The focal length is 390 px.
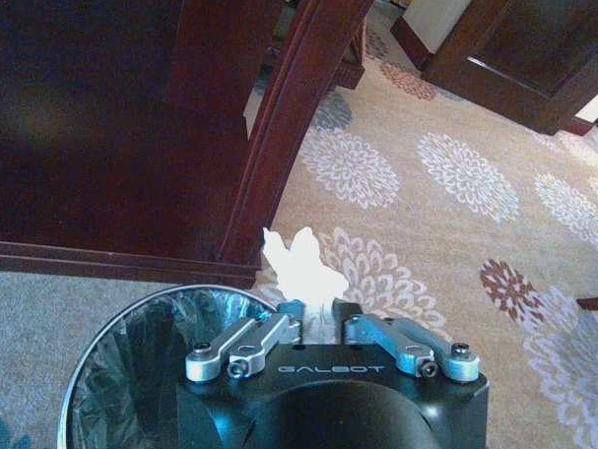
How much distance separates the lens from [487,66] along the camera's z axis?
1.782 meters

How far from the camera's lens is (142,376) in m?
0.365

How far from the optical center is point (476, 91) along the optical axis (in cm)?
185.0

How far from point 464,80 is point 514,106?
1.021ft

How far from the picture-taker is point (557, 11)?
1.586m

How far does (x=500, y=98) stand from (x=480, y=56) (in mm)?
247

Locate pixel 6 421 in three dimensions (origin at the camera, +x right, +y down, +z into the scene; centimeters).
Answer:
(-35.8, 24.2, 47.0)

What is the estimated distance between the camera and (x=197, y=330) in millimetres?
402

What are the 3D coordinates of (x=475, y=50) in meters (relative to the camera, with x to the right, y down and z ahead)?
(0.804, -0.794, 1.741)

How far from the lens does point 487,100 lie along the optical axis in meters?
1.878

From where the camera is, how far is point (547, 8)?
1.578 metres

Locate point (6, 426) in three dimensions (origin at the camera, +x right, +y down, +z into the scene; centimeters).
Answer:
(-35.6, 24.6, 46.7)

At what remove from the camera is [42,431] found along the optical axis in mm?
476

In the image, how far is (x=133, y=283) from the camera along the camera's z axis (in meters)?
0.648

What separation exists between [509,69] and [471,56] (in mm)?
207

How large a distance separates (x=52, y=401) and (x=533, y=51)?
2.124m
